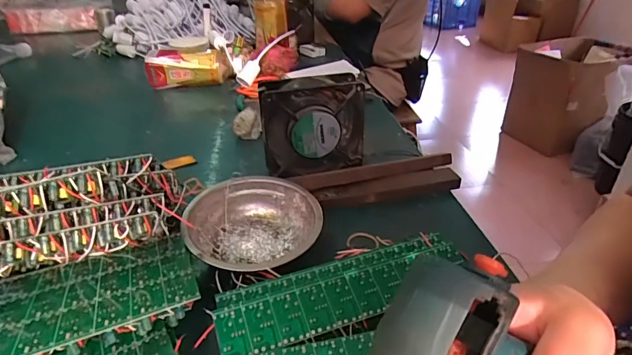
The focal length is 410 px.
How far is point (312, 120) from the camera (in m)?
0.48
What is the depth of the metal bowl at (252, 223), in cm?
39.6
